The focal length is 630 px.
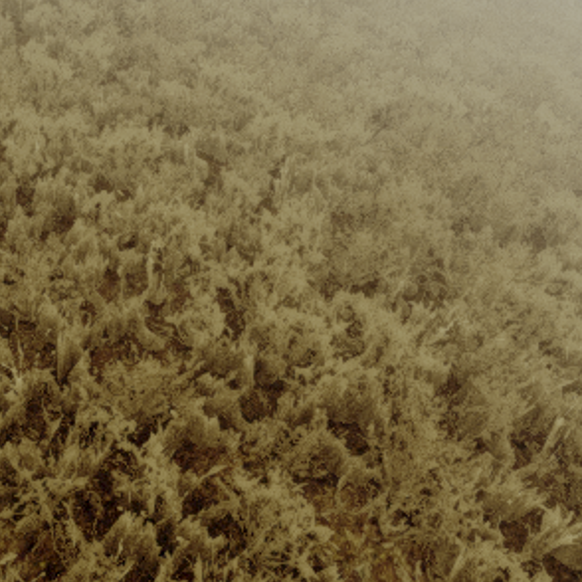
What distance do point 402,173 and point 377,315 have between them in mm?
2553

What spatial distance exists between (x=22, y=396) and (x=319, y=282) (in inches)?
105

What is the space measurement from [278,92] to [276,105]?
16.4 inches

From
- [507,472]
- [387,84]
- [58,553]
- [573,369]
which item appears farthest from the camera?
[387,84]

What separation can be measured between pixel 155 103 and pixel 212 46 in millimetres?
2053

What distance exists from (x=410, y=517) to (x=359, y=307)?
1.28 m

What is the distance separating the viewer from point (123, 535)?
3408mm

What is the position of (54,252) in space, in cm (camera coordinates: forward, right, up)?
(419, -162, 27)

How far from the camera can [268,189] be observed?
5.90 metres

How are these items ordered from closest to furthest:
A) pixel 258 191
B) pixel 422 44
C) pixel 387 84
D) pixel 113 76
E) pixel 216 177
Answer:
pixel 258 191
pixel 216 177
pixel 113 76
pixel 387 84
pixel 422 44

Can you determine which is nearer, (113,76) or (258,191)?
(258,191)

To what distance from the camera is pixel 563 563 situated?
4430 mm

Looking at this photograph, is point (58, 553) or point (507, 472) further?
point (507, 472)

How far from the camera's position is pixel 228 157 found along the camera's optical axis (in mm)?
6319

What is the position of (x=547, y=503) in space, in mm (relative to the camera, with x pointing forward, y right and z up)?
(4699, 1609, -1302)

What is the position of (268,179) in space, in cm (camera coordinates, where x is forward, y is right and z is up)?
(578, -22, 105)

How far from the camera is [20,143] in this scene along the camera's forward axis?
486cm

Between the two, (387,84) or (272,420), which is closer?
(272,420)

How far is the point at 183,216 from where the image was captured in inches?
186

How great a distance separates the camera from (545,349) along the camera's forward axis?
210 inches

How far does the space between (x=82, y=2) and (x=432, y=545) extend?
6.44 metres

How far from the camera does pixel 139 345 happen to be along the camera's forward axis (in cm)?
442

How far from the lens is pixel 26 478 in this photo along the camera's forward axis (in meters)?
3.21
